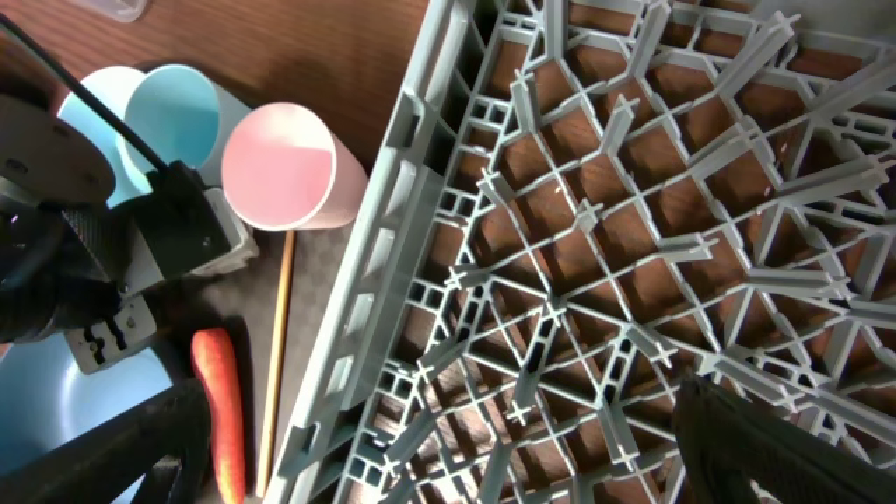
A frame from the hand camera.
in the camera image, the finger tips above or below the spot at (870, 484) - above
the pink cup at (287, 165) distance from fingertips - 25.9 cm
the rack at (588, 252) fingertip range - 22.9 cm
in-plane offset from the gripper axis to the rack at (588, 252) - 9.5 cm right, 5.6 cm down
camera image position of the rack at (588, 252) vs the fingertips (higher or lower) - higher
